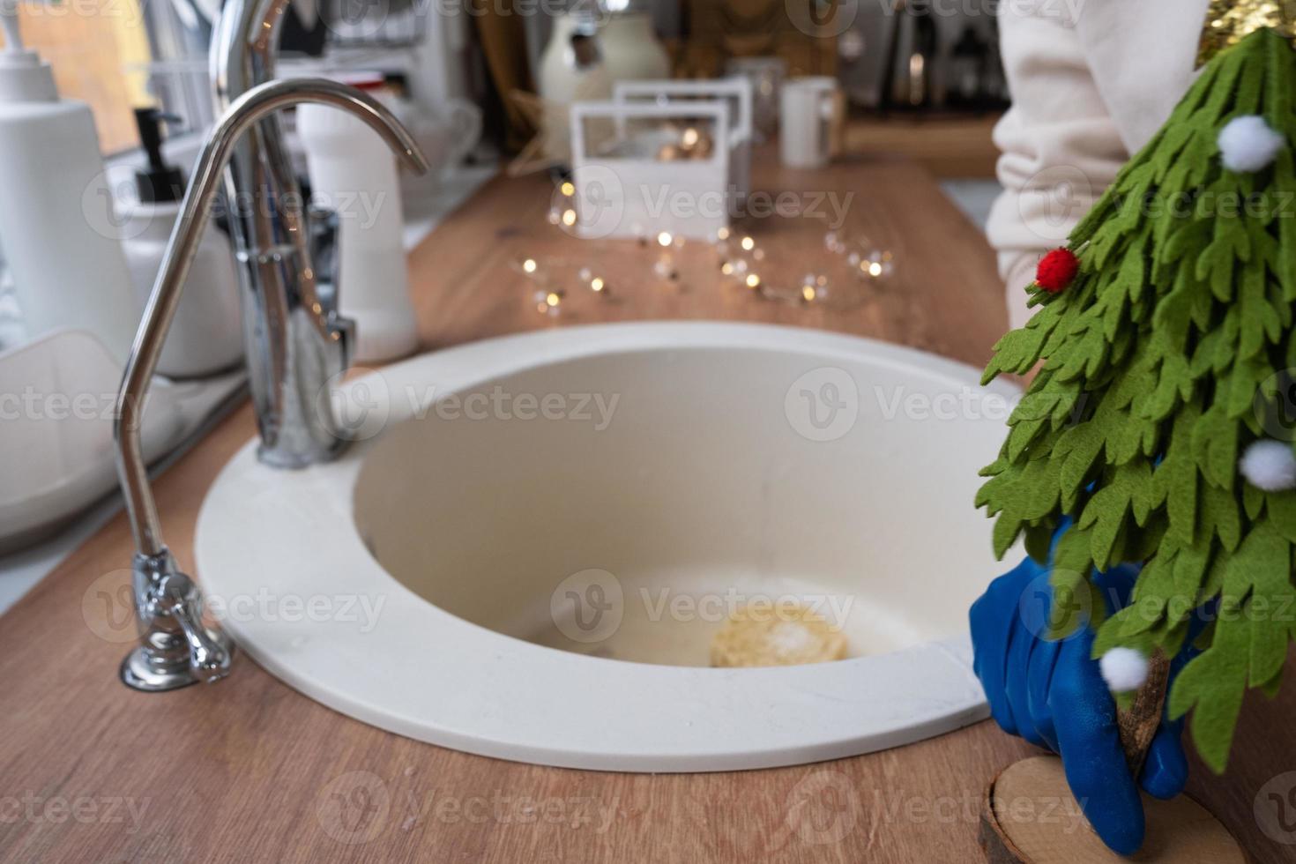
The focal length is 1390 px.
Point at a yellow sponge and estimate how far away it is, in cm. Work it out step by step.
Pixel: (777, 639)
Edge pixels: (711, 640), (845, 637)
Size in the image = sqrt((845 - 711)**2 + (640 - 637)**2) = 134 px
Physical size ~ 8.2 cm
Distance from the camera = focal length * physical size / size in the image = 1390 * 8.2 / 134 = 85.1 cm
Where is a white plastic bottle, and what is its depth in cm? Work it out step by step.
Pixel: (361, 223)
Edge pixels: (346, 80), (391, 358)
Size in the image = sqrt((391 - 346)**2 + (358 - 80)**2) = 282 px
Physical size ~ 18.3 cm
Distance from the camera = focal length * physical size / size in the image = 1390 * 18.3 / 282 = 90.2 cm
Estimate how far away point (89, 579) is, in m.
0.69
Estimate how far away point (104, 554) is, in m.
0.70
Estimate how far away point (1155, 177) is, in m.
0.47
